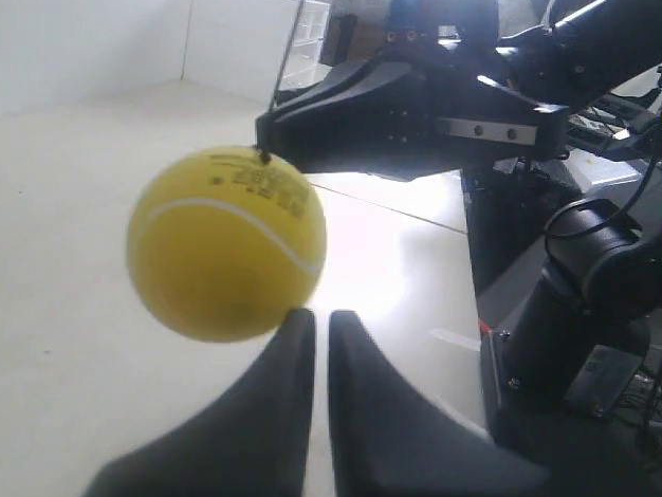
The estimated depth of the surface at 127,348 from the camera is 16.4 in.
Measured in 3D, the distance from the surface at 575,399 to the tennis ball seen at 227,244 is 16.1 in.
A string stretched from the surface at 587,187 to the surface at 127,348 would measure 43.7 in.
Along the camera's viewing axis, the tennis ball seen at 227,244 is 5.2 in out.
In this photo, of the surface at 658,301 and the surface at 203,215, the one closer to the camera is the surface at 203,215.
